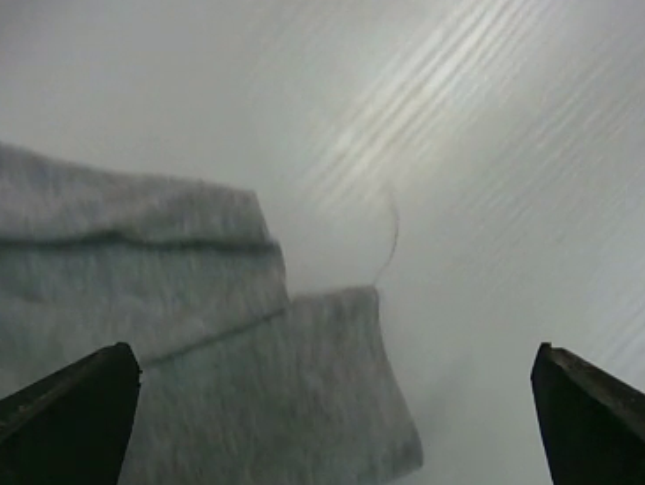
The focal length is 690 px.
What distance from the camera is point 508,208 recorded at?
0.787 ft

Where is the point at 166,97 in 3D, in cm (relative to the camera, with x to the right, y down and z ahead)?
(-5.3, -4.9, 24.1)

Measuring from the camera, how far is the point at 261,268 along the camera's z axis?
23.3cm

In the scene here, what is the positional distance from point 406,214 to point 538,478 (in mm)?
105

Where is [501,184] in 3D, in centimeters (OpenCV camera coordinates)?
(6.3, -2.0, 24.0)

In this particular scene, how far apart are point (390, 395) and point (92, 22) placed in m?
0.16

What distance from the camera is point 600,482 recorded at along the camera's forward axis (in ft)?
0.34

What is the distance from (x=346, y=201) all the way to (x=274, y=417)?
7.6 cm

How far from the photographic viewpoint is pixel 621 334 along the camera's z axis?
0.781 ft

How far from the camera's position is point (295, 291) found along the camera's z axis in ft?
0.78

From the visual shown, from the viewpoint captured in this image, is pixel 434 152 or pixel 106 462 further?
pixel 434 152

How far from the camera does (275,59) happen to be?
0.793 feet

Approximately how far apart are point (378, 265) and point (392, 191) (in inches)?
1.03

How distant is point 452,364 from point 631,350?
0.07 m

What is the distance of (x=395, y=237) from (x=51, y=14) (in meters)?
0.14

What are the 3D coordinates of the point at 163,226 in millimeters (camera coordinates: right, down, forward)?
(-51, -5, 226)

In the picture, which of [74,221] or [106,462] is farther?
[74,221]

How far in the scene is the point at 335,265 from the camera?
239mm

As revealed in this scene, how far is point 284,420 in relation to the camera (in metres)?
0.23

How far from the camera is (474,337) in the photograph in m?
0.24

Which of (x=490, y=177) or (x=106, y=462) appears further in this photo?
(x=490, y=177)
